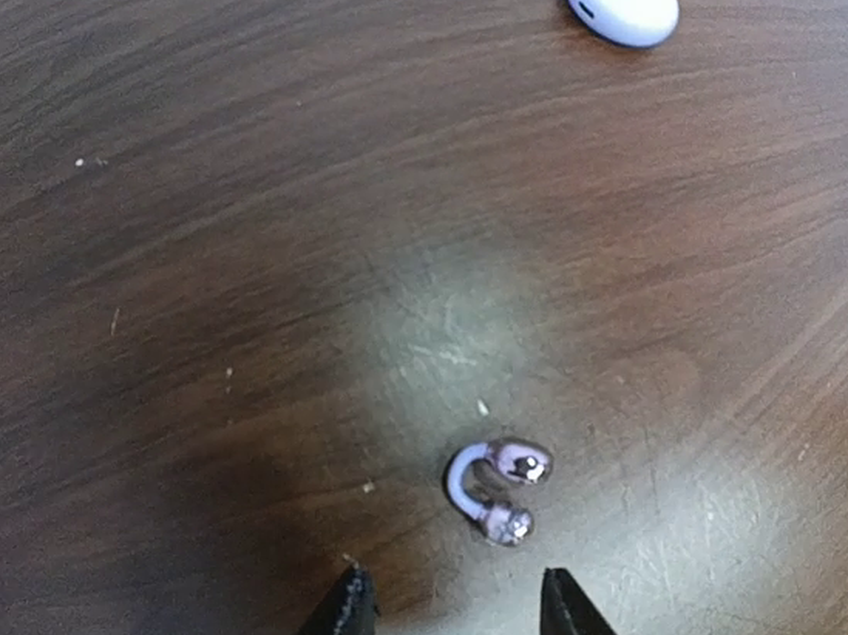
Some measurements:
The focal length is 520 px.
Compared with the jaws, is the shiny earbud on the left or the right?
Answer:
right
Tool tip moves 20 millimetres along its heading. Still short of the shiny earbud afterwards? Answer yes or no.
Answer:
yes
